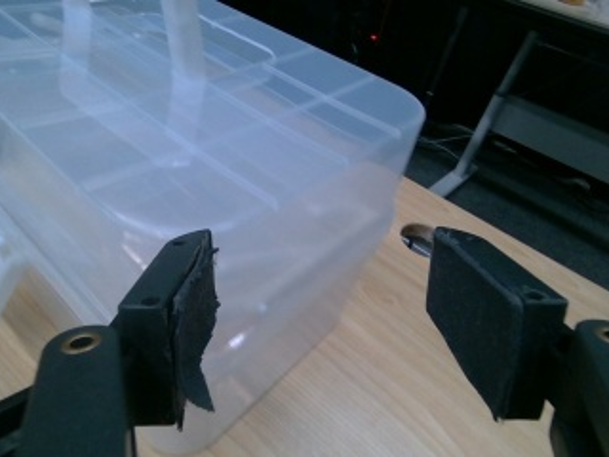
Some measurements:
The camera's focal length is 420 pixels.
1. State how much farther from the camera the surface at [432, 170] is than the surface at [314, 324]. In millimeters, please. No need to be exact.
1468 mm
2. Is the distance from the camera to the surface at [471, 416] smaller than the distance from the camera to the surface at [516, 246]? Answer yes or no.
yes
3. The surface at [522, 206]: more than 1000 mm from the lens or not? Answer yes or no.
yes
4. Find out if the surface at [275, 387] is farther than 600 mm from the camera
Answer yes or no.
no
